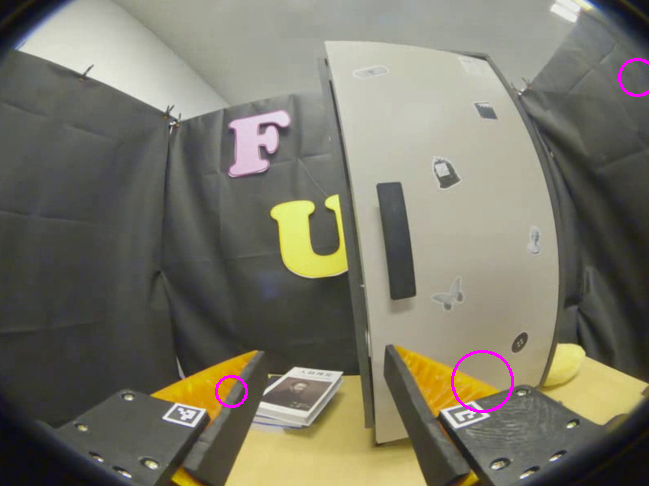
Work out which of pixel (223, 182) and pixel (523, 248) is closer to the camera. Pixel (523, 248) sits closer.
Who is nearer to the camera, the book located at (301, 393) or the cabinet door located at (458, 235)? That would be the cabinet door.
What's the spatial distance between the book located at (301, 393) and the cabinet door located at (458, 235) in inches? Close to 24.9 inches.
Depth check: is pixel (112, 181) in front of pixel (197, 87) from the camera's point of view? yes
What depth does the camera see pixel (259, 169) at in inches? Maybe 44.5 inches.
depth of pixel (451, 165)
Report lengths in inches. Close to 16.3 inches.
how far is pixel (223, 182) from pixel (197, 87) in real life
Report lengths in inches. About 88.2 inches apart.
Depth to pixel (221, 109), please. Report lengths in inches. Roughly 48.2 inches from the viewpoint.
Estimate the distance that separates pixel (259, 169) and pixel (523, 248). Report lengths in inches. Best guess: 42.6 inches.
